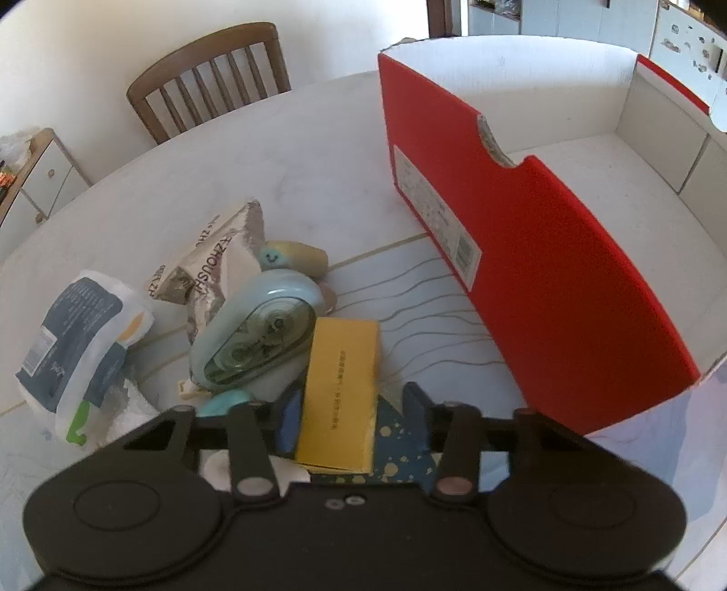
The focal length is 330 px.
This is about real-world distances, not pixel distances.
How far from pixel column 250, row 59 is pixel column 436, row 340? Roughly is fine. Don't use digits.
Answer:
Nine hundred seventy-six millimetres
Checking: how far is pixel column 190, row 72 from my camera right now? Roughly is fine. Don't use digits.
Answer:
Seven hundred five millimetres
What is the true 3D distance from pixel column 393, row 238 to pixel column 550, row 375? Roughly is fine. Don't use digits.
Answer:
One hundred thirty-four millimetres
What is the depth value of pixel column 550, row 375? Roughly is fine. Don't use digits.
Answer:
One hundred twenty-seven millimetres
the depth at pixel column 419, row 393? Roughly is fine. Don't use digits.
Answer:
One hundred sixteen millimetres
